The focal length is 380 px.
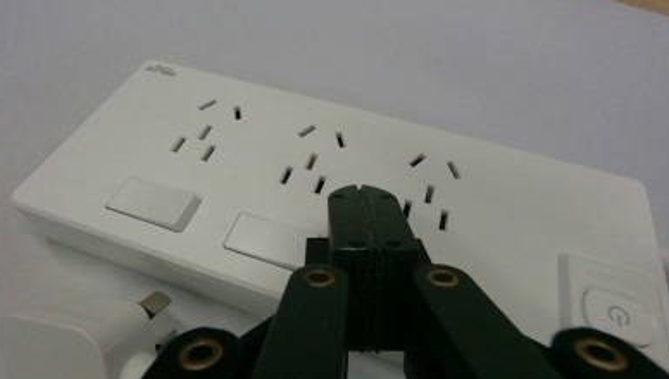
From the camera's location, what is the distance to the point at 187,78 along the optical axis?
6.42 inches

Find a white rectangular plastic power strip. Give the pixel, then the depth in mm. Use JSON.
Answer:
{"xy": [219, 159], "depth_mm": 137}

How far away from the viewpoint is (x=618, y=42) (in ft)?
0.78

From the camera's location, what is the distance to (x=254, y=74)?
203mm

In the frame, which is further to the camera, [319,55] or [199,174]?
[319,55]

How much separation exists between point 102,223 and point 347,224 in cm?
8.5

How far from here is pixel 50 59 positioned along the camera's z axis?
0.20m

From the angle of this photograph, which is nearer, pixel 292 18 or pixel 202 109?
pixel 202 109

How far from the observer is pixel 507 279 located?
114mm

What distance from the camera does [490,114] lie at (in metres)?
0.19

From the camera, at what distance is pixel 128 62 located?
8.06 inches

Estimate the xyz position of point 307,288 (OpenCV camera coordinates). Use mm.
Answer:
(-5, 18, 68)

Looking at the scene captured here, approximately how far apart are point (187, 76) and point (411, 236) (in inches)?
5.15

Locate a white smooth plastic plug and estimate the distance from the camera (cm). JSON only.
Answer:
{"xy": [75, 340], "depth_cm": 8.5}

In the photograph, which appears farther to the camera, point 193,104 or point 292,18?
point 292,18

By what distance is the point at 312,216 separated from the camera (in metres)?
0.12

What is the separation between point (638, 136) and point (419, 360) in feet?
0.61

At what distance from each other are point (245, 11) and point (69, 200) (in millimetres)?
171

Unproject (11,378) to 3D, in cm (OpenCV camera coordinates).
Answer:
(-8.4, 4.9, 9.4)
